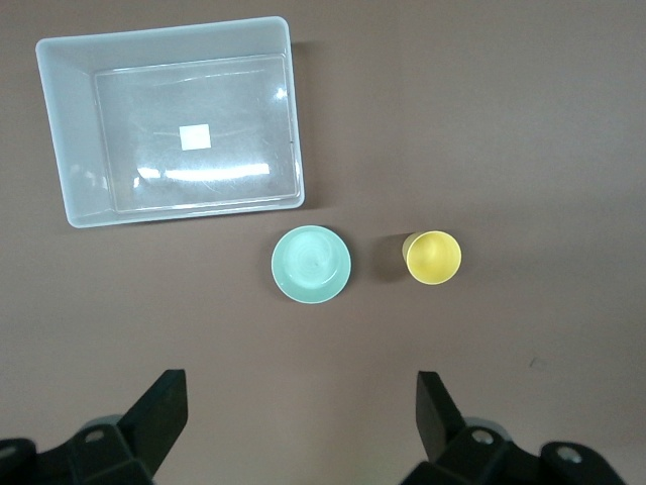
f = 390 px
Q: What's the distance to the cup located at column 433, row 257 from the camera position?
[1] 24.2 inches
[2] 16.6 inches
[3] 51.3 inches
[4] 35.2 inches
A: 1
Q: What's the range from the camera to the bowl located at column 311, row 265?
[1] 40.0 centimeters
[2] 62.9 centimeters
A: 2
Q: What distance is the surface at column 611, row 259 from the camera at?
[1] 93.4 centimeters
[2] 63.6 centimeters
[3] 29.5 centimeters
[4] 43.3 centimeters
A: 2
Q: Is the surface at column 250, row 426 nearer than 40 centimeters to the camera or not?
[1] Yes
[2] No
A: 2
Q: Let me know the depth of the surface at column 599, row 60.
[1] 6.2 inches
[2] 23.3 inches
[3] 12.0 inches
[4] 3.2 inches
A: 2
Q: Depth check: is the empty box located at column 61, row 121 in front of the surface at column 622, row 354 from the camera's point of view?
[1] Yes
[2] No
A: 1
